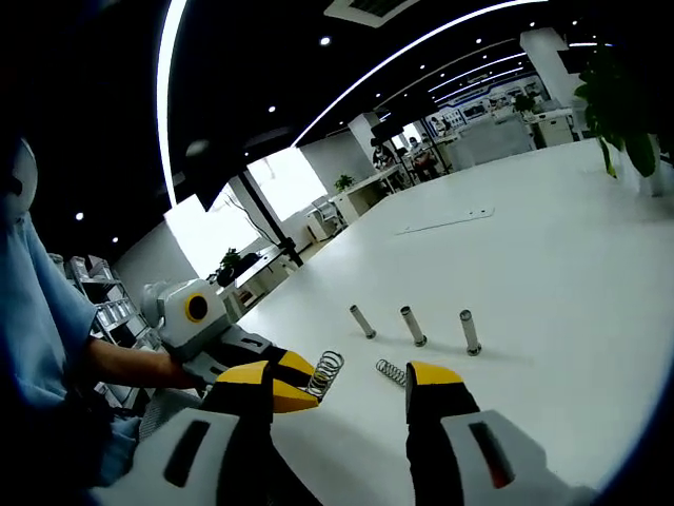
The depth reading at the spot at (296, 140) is 484 cm.
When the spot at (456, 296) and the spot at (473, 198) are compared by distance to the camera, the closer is the spot at (456, 296).
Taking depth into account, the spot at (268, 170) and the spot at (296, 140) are 105 cm apart.
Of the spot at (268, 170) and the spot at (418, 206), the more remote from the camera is the spot at (268, 170).
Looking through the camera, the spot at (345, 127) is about 542 cm away.
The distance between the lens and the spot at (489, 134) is 71 cm.
